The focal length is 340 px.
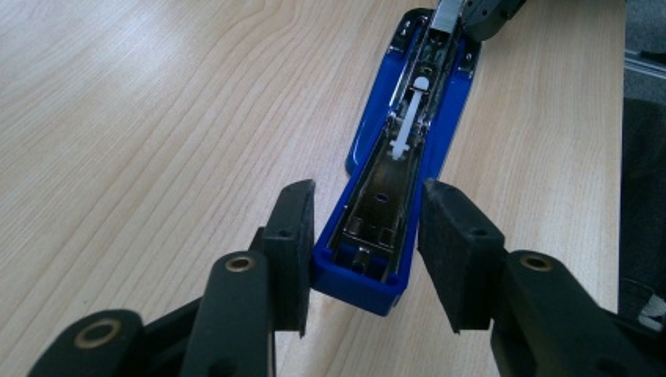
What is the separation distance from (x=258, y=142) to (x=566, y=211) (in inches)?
6.80

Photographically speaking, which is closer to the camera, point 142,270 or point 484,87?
point 142,270

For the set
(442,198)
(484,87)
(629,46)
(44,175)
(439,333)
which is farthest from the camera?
(629,46)

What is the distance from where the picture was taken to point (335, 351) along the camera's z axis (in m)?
0.15

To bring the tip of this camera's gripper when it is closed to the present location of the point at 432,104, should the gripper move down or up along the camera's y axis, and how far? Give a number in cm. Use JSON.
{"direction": "up", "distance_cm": 5.2}

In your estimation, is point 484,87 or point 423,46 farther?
point 484,87

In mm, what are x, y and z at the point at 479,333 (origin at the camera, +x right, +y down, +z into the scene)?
(66, 66, 154)

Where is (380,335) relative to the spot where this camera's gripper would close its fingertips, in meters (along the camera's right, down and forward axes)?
(0.012, 0.059, 0.040)

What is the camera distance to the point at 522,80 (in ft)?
0.72

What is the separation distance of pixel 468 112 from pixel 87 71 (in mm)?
244

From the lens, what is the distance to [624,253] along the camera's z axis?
240mm

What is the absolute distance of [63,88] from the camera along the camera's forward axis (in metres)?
0.21

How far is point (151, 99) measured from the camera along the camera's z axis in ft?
0.69

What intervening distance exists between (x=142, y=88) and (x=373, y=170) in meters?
0.17

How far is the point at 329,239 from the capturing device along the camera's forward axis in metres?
0.09

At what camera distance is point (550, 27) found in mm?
243

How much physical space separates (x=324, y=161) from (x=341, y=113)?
34 millimetres

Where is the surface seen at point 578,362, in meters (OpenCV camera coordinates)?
(0.033, 0.024, 0.046)

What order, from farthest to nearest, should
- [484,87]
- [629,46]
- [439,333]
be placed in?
[629,46] > [484,87] > [439,333]

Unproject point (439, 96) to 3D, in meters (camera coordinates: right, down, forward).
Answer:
(0.058, -0.050, 0.186)

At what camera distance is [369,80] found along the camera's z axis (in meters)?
0.22

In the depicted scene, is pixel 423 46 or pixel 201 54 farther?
pixel 201 54

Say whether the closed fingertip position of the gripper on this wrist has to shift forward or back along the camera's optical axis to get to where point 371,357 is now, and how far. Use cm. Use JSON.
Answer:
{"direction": "forward", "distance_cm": 3.6}

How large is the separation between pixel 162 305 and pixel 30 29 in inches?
8.74

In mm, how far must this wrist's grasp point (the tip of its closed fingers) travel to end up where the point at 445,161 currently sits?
96

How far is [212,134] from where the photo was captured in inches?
7.82

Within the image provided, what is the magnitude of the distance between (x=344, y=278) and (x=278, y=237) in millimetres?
22
